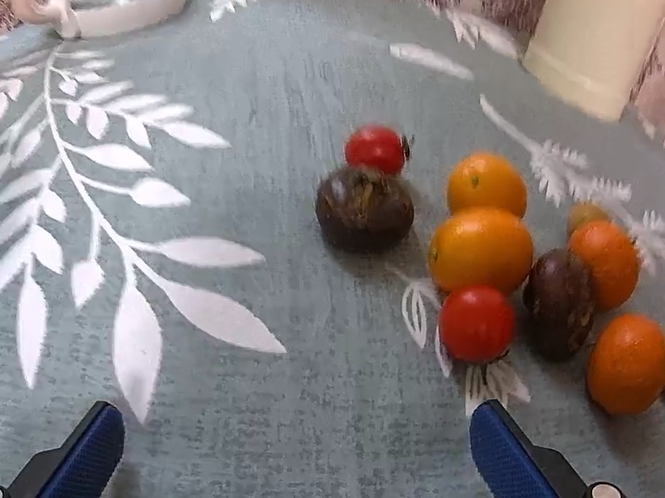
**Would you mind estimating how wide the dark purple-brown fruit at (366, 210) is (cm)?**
Close to 4.0 centimeters.

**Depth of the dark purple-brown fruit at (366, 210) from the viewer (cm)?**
It's about 16.3 centimeters away.

